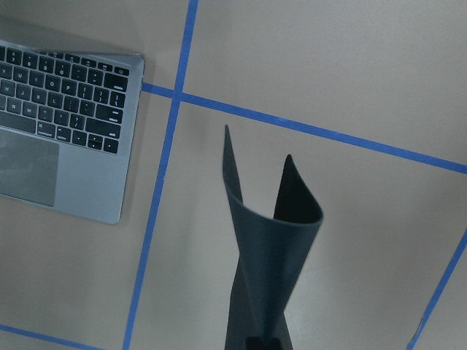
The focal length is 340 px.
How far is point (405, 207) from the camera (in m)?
0.420
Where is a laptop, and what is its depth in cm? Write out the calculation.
Position in the image: (70, 87)
Edges: (46, 207), (73, 36)
Apparent span = √((73 − 46)² + (207 − 36)²) = 173 px
Actual span ≈ 21.6 cm
Depth = focal length × actual span / apparent span = 340 × 21.6 / 173 = 42.5 cm
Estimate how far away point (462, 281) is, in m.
0.444
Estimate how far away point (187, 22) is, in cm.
37.2
